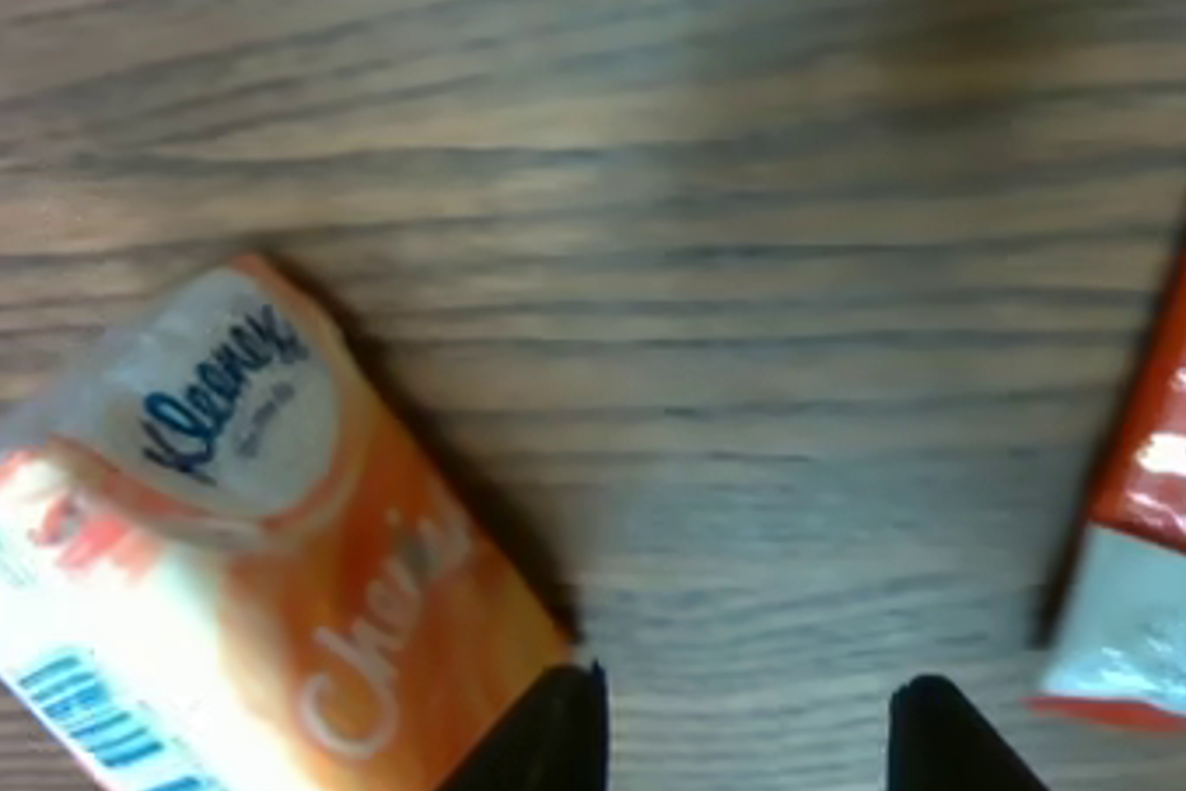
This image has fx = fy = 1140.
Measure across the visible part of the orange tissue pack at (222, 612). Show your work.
Real span: about 5.0 cm
Edge pixels: (65, 743), (417, 450)
Span in the image = sqrt((417 - 65)^2 + (743 - 450)^2) = 458 px
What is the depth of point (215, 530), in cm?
11.4
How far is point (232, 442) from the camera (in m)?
0.123
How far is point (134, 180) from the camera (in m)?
0.146
